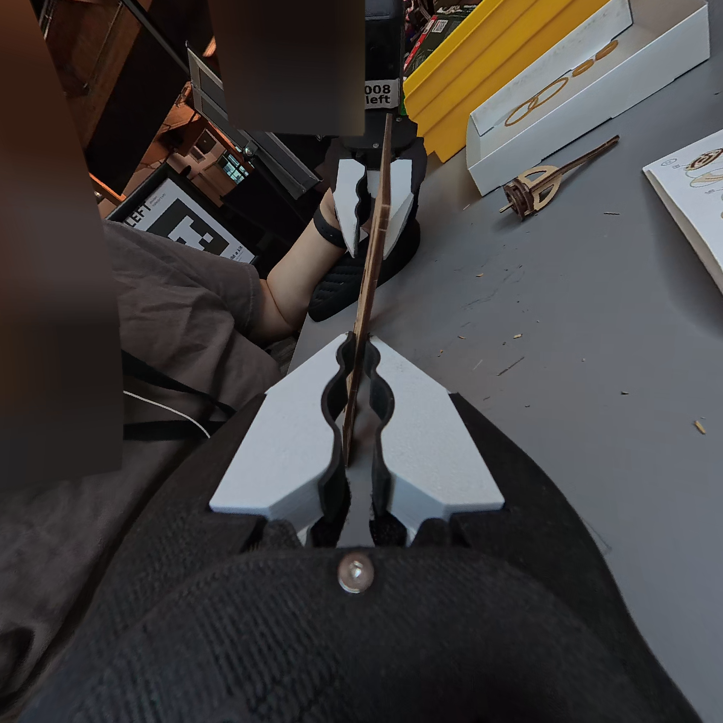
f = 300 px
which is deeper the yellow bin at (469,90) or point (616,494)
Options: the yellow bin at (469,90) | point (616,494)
the yellow bin at (469,90)
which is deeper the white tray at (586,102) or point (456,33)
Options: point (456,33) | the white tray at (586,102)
point (456,33)
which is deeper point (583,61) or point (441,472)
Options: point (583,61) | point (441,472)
point (583,61)
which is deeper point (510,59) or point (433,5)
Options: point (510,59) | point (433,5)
point (433,5)
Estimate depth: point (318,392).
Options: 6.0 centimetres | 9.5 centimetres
9.5 centimetres
